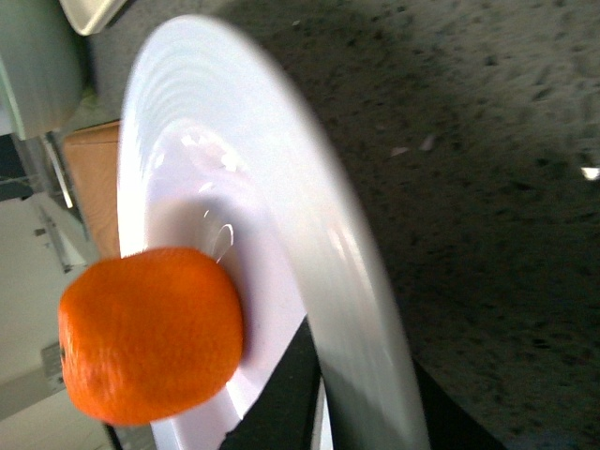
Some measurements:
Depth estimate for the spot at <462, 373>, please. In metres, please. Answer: Looks like 0.100 metres.
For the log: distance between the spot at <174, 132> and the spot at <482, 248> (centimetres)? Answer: It comes to 12.1 centimetres.
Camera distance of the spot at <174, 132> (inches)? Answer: Looks like 5.9 inches.
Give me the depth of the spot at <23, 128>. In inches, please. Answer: Depth: 10.4 inches.
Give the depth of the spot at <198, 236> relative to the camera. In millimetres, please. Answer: The depth is 183 millimetres.
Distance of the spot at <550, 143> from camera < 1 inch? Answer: No
